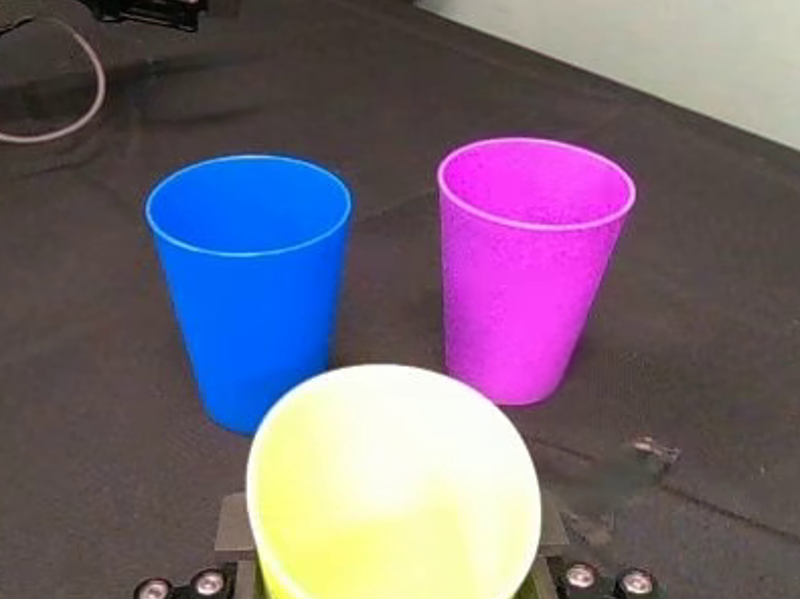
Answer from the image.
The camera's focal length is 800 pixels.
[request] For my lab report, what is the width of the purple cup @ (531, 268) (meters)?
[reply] ~0.053 m
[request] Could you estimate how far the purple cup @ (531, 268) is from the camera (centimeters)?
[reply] ~24.7 cm
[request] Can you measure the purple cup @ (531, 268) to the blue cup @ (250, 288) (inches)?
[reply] ~3.4 in
